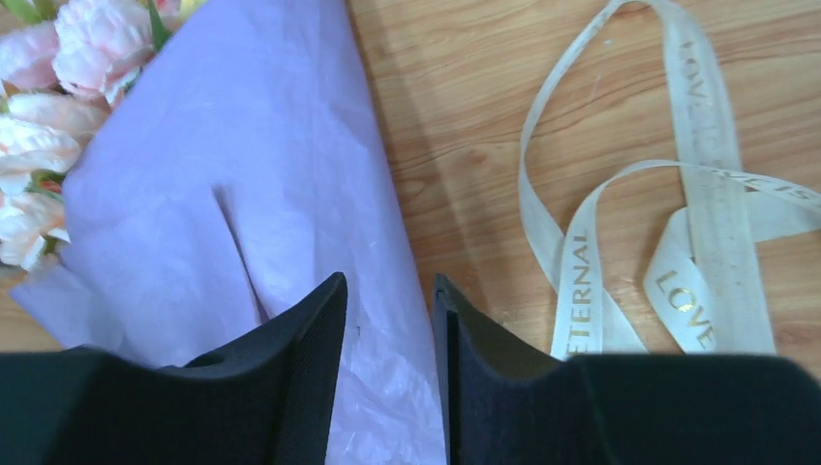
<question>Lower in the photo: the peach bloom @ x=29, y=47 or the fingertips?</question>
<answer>The fingertips</answer>
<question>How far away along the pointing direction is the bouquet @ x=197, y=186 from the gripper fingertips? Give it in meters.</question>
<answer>0.058m</answer>
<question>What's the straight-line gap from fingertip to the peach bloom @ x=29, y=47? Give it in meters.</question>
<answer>0.271m</answer>
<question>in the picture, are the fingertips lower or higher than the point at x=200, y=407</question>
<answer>Higher</answer>
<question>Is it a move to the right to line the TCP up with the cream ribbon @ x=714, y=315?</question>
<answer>Yes</answer>
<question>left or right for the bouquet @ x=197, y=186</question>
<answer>Left</answer>
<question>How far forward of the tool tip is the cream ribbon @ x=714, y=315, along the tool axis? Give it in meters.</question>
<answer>0.010m</answer>
